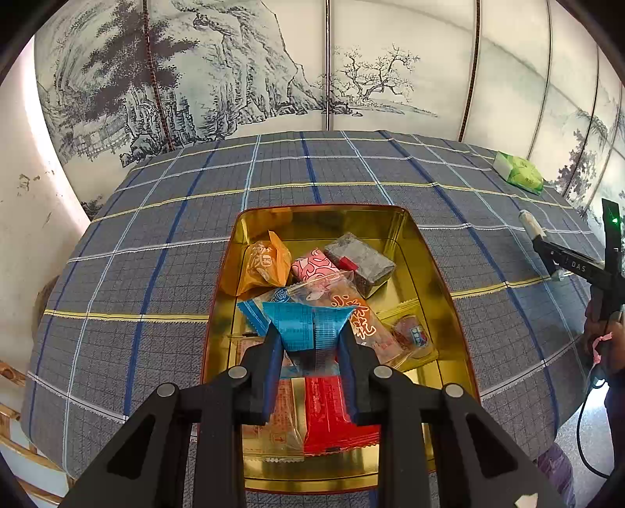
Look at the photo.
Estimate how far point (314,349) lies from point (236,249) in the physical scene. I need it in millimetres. 151 mm
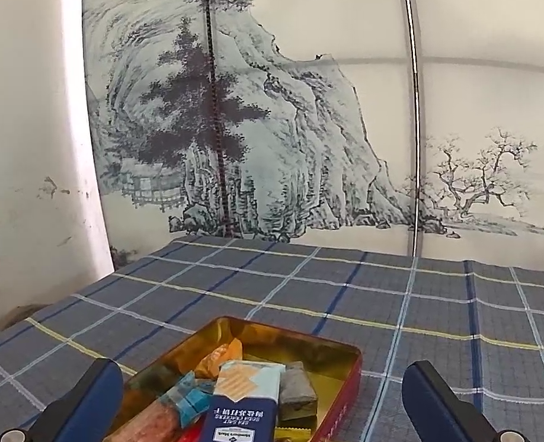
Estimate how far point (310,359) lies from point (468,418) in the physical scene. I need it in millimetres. 316 mm
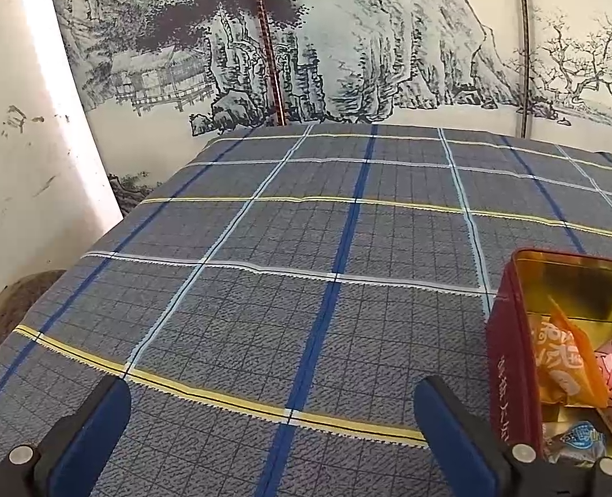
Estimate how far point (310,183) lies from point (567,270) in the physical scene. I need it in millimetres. 270 mm
